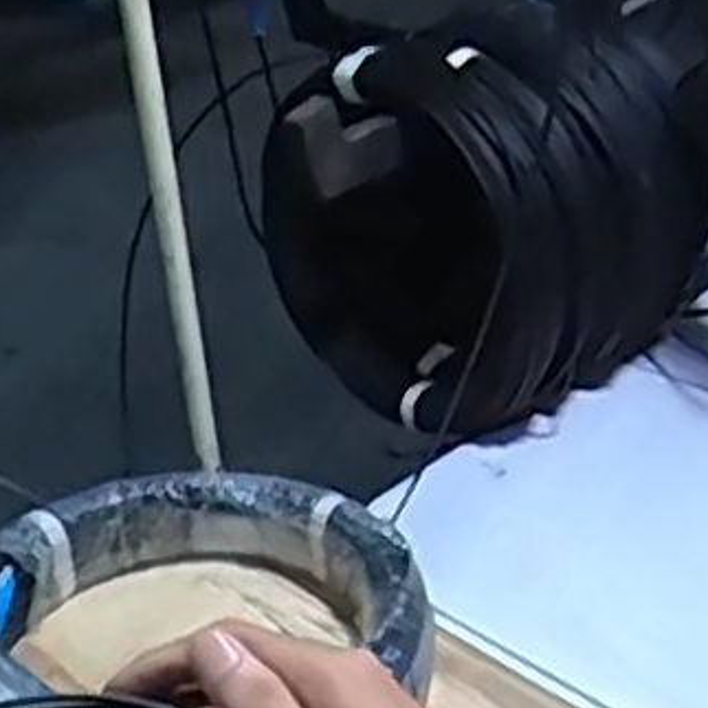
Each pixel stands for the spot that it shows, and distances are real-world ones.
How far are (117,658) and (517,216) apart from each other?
0.440 metres

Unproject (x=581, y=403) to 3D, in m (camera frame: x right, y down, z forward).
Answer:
(0.195, 0.043, 1.178)

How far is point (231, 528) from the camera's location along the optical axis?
3.176 feet

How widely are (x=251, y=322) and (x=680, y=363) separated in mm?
422

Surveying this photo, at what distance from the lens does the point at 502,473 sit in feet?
3.624

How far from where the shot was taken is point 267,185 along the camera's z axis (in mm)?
1245

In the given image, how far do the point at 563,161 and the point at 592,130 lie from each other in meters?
0.038

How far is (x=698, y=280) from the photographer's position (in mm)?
1239

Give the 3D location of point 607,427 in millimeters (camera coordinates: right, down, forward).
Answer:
(215, 62, 1164)

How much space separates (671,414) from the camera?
3.862 feet

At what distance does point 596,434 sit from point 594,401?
3.9 cm

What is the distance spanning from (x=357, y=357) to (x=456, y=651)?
0.425 meters

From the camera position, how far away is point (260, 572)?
0.966 m

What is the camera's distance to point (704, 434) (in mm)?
1157

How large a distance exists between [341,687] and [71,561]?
1.835 ft

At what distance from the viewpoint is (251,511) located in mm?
958

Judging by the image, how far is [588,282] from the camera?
3.729ft

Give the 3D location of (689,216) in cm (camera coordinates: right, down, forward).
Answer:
(27.9, -11.3, 116.0)
